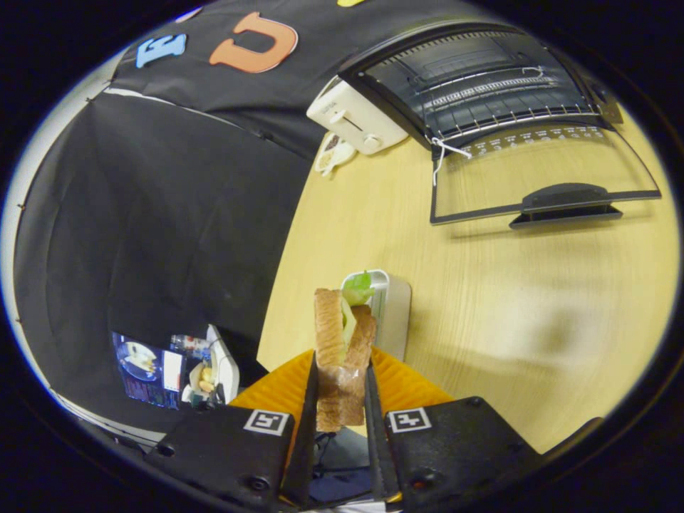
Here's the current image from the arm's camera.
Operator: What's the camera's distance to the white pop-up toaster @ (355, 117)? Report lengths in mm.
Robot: 296 mm.
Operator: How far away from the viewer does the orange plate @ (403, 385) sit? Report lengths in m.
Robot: 0.090 m.
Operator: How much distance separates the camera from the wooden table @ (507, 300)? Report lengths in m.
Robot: 0.162 m.
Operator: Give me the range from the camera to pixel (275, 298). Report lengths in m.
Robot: 0.526 m.
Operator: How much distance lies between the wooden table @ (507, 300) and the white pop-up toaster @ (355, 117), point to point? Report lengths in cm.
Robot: 33.8 cm.
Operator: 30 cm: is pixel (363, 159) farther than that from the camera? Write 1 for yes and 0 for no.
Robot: 1
